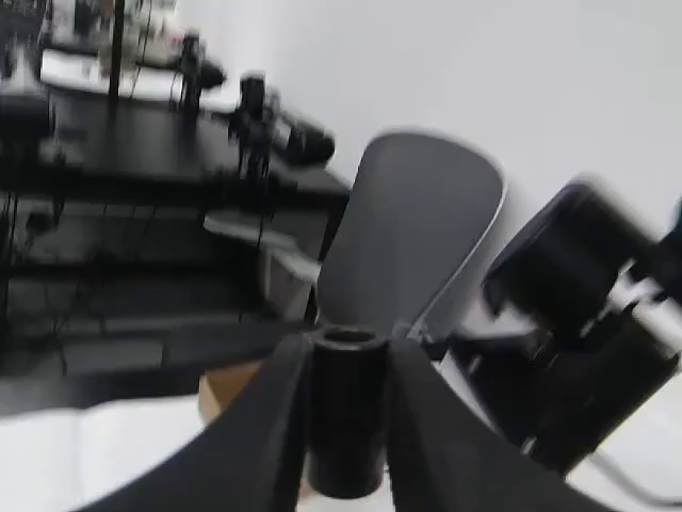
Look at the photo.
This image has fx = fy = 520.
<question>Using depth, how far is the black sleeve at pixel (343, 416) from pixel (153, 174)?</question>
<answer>1.31 metres</answer>
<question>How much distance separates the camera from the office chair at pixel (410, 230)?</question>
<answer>1.15 metres</answer>
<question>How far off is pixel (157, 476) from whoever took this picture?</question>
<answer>0.07 metres</answer>
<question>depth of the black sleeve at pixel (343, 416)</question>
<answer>0.10 metres</answer>
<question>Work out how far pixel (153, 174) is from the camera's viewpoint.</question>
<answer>1.31 metres</answer>
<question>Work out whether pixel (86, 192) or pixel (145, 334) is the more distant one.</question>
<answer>Pixel (145, 334)</answer>
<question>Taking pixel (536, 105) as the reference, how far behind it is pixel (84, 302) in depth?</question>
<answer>1.05 metres</answer>
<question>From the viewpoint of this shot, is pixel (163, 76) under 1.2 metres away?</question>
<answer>No</answer>
